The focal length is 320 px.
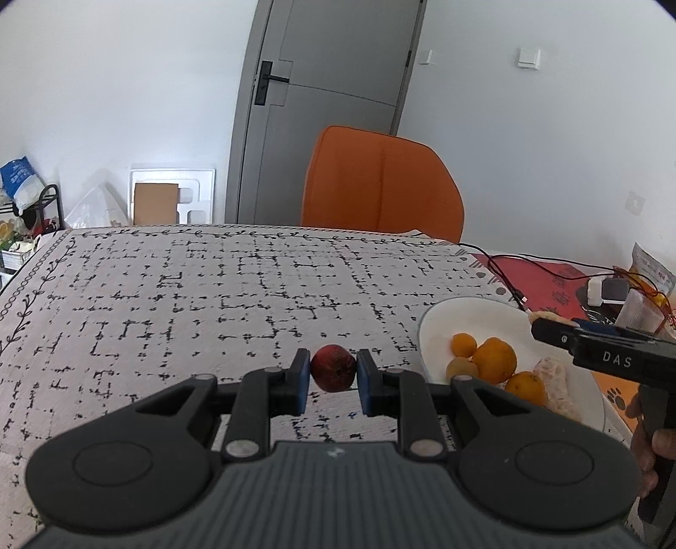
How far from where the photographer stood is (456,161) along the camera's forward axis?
3.564 feet

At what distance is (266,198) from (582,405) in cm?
155.1

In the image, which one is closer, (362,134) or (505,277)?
(505,277)

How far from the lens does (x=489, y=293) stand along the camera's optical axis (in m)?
0.39

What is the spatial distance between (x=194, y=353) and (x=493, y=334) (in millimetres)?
267

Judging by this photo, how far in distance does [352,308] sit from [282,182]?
4.446 ft

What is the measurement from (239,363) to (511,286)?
40.0cm

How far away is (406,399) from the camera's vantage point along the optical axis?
0.269 feet

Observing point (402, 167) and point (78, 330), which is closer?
point (78, 330)

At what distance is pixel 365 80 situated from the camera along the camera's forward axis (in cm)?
134.0

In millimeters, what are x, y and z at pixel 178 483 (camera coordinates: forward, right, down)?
(45, -29, 37)

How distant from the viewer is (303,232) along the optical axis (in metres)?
0.44

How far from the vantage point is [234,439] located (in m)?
0.06

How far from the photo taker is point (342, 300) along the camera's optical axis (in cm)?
31.1

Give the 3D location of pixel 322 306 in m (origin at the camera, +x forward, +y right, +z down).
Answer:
(0.296, -0.013, 0.022)

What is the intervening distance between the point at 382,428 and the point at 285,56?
1540 millimetres

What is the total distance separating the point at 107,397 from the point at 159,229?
0.889 feet

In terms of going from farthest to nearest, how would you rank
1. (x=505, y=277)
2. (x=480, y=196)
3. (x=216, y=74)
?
(x=216, y=74)
(x=480, y=196)
(x=505, y=277)

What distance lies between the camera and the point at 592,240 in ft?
1.88

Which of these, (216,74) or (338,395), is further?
(216,74)

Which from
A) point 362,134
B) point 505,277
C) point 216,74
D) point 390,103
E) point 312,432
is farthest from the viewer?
point 390,103

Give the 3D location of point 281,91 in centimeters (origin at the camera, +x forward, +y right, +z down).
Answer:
(127.5, -25.8, -90.6)

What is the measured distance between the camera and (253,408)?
0.07 meters
